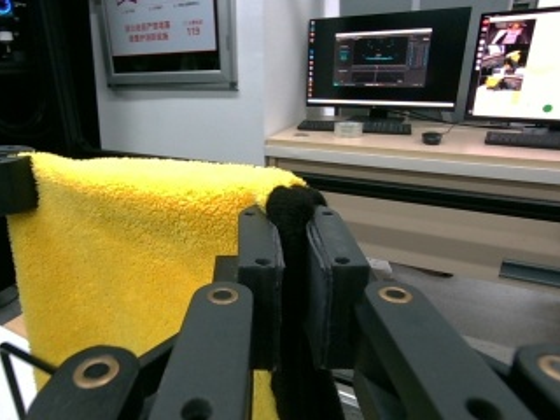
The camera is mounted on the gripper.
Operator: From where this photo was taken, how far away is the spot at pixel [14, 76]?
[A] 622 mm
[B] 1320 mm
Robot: [B]
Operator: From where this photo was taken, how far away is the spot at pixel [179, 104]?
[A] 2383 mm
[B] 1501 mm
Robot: [B]
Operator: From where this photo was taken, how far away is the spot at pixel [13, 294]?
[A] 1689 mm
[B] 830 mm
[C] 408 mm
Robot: [A]
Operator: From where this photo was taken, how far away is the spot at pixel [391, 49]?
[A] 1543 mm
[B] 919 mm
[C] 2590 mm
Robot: [A]
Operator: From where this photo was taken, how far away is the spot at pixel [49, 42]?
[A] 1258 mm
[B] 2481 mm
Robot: [A]
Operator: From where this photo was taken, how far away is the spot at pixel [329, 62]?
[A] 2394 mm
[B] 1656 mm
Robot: [B]
